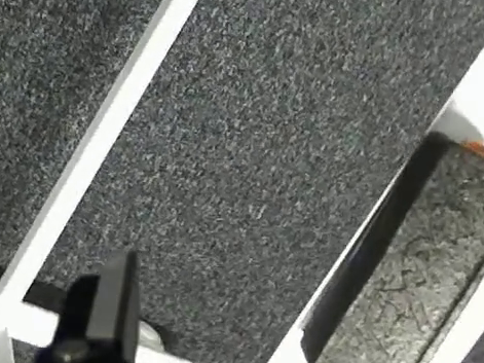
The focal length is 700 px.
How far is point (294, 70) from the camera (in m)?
1.182
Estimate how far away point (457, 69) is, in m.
1.286
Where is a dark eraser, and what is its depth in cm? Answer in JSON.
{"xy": [456, 203], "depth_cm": 31.1}
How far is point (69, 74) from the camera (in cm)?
106.7
